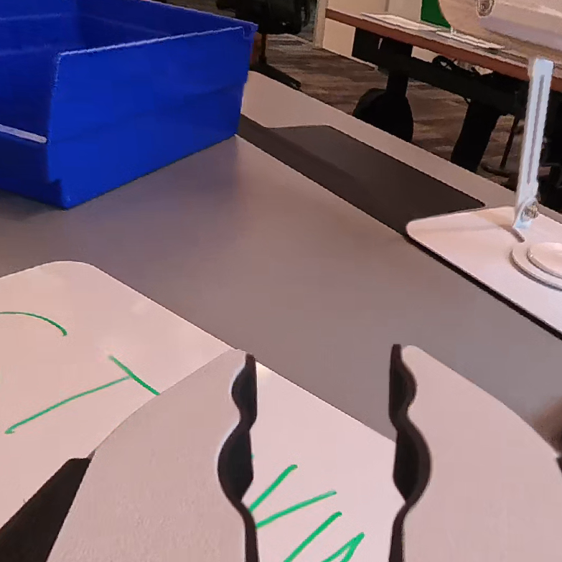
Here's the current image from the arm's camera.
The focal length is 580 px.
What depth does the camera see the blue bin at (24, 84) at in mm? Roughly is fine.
Approximately 639 mm
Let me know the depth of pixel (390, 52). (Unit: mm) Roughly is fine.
Approximately 2343 mm
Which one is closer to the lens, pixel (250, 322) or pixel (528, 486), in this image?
Pixel (528, 486)
